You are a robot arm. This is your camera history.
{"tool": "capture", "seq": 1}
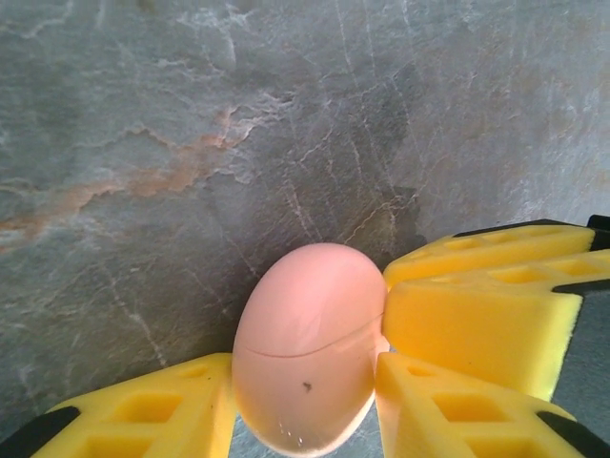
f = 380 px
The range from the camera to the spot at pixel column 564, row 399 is 7.2 centimetres.
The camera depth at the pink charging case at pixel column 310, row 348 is 7.4 centimetres.
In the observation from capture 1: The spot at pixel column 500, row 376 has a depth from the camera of 7.6 centimetres.
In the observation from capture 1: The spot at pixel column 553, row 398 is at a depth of 7.2 centimetres.
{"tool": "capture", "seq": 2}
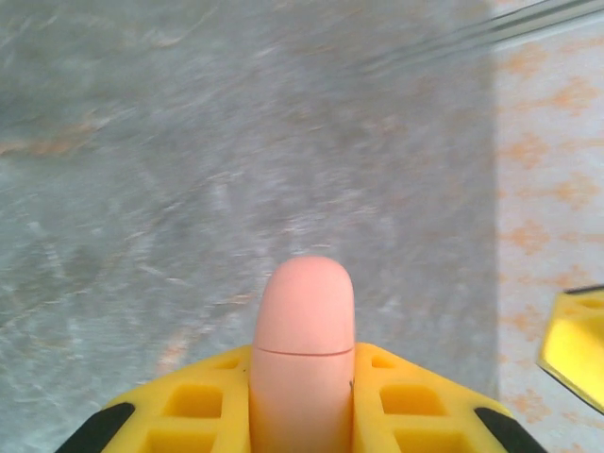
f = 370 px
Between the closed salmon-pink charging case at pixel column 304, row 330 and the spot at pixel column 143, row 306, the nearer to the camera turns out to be the closed salmon-pink charging case at pixel column 304, row 330.
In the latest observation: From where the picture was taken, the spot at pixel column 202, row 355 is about 18.0 centimetres away.
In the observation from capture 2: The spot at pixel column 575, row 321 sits 13.3 centimetres from the camera.
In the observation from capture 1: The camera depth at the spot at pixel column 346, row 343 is 8.1 centimetres.
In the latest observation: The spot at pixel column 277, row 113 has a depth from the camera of 21.7 centimetres.
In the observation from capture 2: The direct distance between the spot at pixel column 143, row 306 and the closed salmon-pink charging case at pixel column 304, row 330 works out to 11.4 centimetres.
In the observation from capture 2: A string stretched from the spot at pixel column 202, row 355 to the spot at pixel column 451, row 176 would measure 35.7 centimetres.
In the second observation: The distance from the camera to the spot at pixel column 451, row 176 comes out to 43.0 centimetres.
